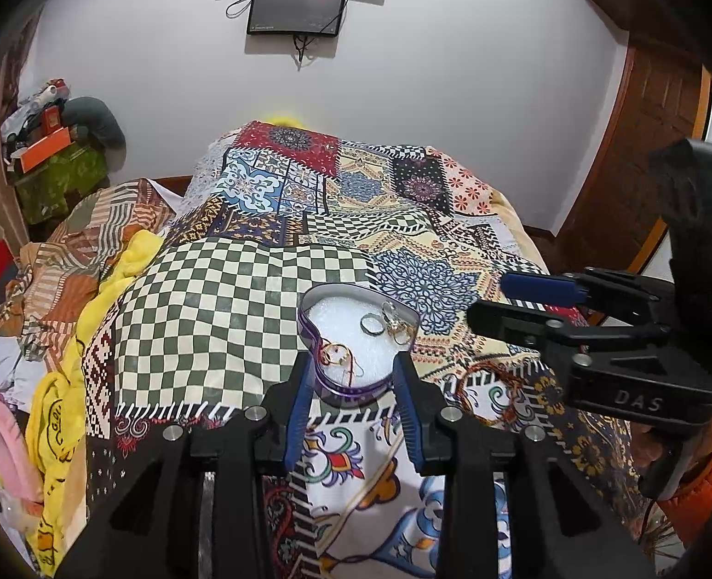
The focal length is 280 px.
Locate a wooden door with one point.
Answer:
[630, 154]

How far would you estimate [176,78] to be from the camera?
0.839m

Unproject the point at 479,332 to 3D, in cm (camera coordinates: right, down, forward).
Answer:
(6.2, 2.1, 13.2)

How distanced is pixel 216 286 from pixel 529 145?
1.892m

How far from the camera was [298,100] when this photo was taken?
3.579 feet

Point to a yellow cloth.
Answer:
(60, 389)

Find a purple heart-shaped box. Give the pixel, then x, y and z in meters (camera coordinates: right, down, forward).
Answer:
[308,322], at (-0.036, 0.025, 0.213)

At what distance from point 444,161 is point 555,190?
5.207 feet

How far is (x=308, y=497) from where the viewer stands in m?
0.141

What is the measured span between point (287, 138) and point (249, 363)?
58.1 cm

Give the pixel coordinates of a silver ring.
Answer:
[370,324]

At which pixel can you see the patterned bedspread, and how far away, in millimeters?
(216, 315), 220 millimeters

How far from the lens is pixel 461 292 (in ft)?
0.972

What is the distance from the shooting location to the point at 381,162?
68.0 centimetres

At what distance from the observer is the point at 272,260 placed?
27.6 cm

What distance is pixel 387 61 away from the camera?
0.998 m

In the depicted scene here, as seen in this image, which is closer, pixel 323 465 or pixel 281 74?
pixel 323 465

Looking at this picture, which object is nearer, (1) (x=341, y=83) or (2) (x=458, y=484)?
(2) (x=458, y=484)

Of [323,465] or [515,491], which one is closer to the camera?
[515,491]

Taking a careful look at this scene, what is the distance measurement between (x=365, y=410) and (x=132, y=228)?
0.815 meters

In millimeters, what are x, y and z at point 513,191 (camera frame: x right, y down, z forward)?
(1073, -663, 1621)

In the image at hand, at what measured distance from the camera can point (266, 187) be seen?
0.460 meters
